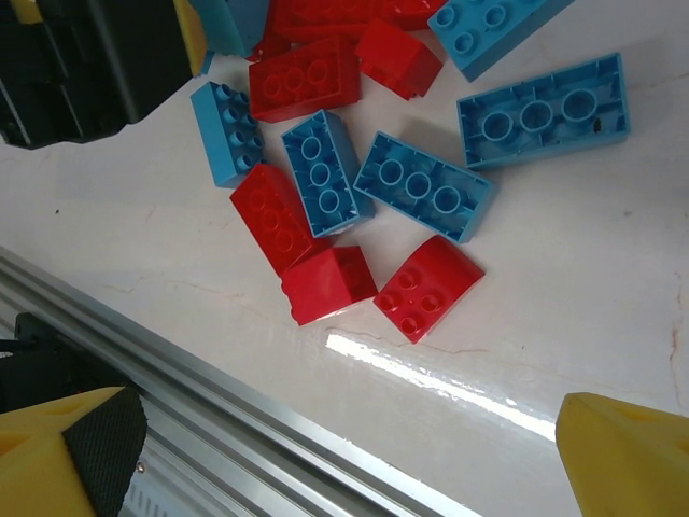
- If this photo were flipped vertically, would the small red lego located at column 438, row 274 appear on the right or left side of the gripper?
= right
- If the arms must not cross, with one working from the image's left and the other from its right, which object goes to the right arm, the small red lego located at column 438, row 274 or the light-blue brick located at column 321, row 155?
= the small red lego
